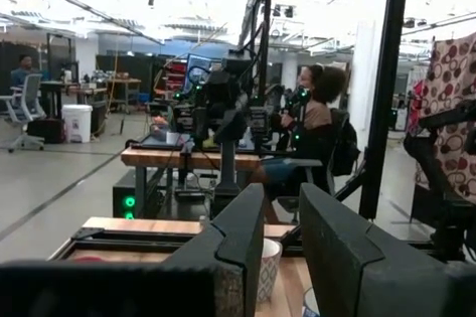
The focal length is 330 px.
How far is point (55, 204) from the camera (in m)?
3.081
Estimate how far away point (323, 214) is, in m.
0.080
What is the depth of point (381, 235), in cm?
6.9
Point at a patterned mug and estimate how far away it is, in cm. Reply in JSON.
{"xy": [269, 266], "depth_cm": 63.5}
